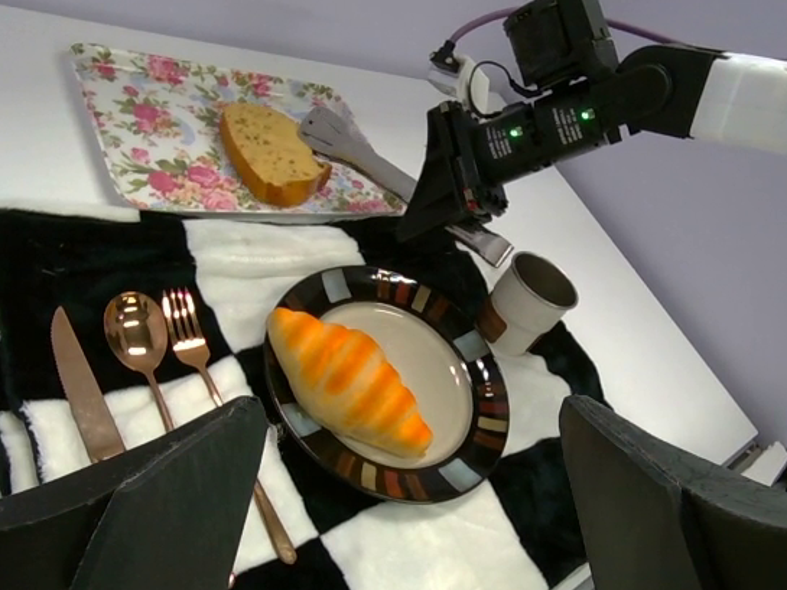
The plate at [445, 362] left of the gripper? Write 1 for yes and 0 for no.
0
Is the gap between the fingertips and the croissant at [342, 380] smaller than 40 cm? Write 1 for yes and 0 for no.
1
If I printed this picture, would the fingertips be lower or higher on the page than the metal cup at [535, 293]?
lower
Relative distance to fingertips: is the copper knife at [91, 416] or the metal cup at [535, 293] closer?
copper knife
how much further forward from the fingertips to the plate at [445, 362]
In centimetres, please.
23
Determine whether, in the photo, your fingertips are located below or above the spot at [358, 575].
above
